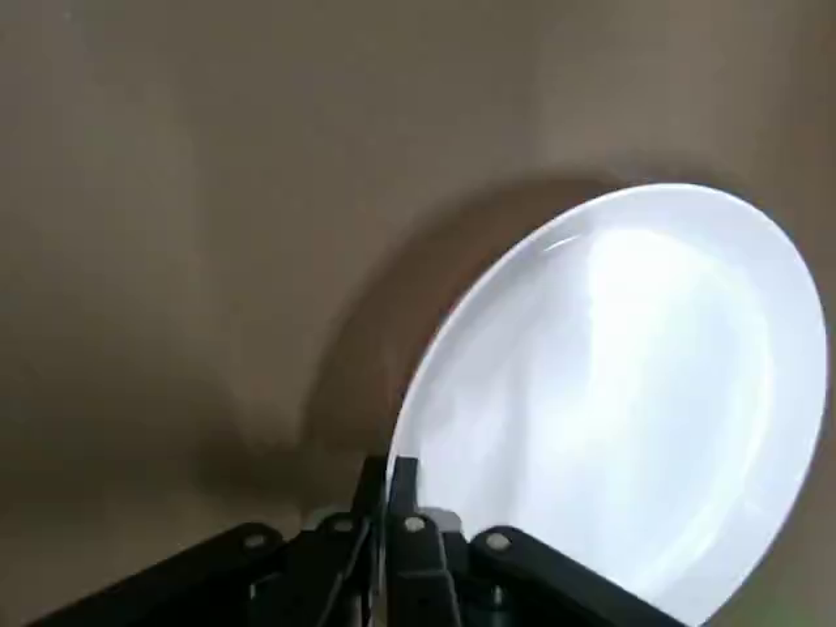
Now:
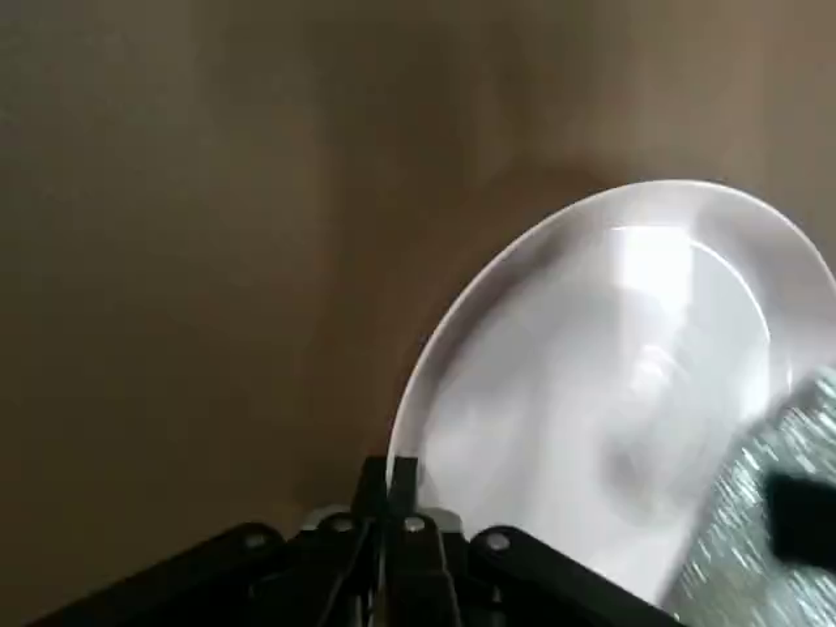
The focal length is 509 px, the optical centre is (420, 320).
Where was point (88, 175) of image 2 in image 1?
[38, 132]
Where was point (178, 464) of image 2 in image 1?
[141, 459]
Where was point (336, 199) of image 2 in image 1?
[323, 175]
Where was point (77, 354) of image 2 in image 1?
[24, 338]
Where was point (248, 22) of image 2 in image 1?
out of view
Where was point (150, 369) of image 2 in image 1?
[112, 355]
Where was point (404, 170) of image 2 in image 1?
[396, 149]
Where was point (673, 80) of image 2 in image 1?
[661, 74]
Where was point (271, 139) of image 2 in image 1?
[255, 105]
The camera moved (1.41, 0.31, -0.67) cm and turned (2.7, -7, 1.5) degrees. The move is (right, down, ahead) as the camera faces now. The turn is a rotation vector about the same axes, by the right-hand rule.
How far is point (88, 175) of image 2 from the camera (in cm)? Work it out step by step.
Same point in image 1: (38, 132)
Lens distortion: small
With the camera's turn undone = (38, 132) rotated by (-2.7, 7, -1.5) degrees = (128, 180)
Shift in x = 128 - 88 = 40 px
Pixels from centre = 128 - 420 = -292 px
Depth = (focal length * move right - pixels from centre * move ahead) / shift = (509 * 1.41 - (-292) * (-0.67)) / 40 = (717.69 - 195.64) / 40 = 522.05 / 40 = 13.1 cm
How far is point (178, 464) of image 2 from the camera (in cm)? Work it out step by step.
Same point in image 1: (141, 459)
Lens distortion: small
With the camera's turn undone = (141, 459) rotated by (-2.7, 7, -1.5) degrees = (218, 483)
Shift in x = 218 - 178 = 40 px
Pixels from centre = 218 - 420 = -202 px
Depth = (focal length * move right - pixels from centre * move ahead) / shift = (509 * 1.41 - (-202) * (-0.67)) / 40 = (717.69 - 135.34) / 40 = 582.35 / 40 = 14.6 cm
